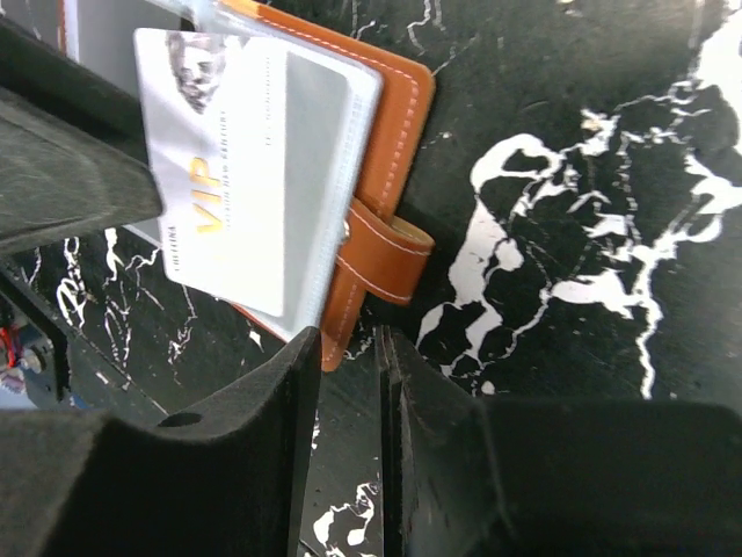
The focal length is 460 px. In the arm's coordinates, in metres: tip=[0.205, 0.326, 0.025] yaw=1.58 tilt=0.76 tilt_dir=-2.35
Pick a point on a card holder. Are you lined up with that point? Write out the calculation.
Card holder: pixel (383, 258)
Where the gripper would land if it went straight down: (352, 330)
Gap right in the picture ≈ 0.014 m
Gap up in the picture ≈ 0.029 m
Picture right, in the arm's axes = (cos(yaw), sin(yaw)) = (cos(1.58), sin(1.58)) = (-0.009, 1.000)
Picture up, in the arm's axes = (-sin(yaw), cos(yaw)) = (-1.000, -0.009)
Move = gap right × picture right + gap up × picture up = 0.014 × (-0.009, 1.000) + 0.029 × (-1.000, -0.009) = (-0.029, 0.014) m
Goal = tip + move = (0.205, 0.326) + (-0.029, 0.014) = (0.176, 0.340) m
Length of the move = √((-0.029)² + 0.014²) = 0.032 m
Lined up (within 0.02 m)? 0.032 ≥ 0.02, so no
